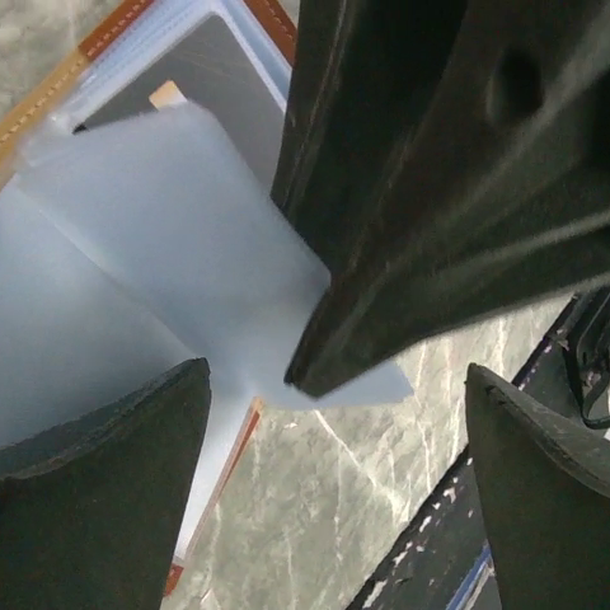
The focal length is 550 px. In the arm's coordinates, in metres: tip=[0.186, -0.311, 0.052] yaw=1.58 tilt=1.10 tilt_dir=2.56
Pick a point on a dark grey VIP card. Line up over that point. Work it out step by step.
Dark grey VIP card: pixel (203, 64)
Going straight down, the gripper lands at: (245, 357)
Error right in the image ≈ -0.017 m
Error up in the image ≈ 0.086 m
Image right, in the arm's axes = (cos(yaw), sin(yaw)) = (cos(1.58), sin(1.58)) = (-0.009, 1.000)
Image up, in the arm's axes = (-sin(yaw), cos(yaw)) = (-1.000, -0.009)
Move = error right * image right + error up * image up = -0.017 * (-0.009, 1.000) + 0.086 * (-1.000, -0.009) = (-0.086, -0.018) m
Target = tip + move = (0.186, -0.311) + (-0.086, -0.018) = (0.100, -0.329) m
Length of the move = sqrt((-0.086)^2 + (-0.018)^2) = 0.088 m
Lined up before the move (within 0.02 m)? 0.088 >= 0.02, so no
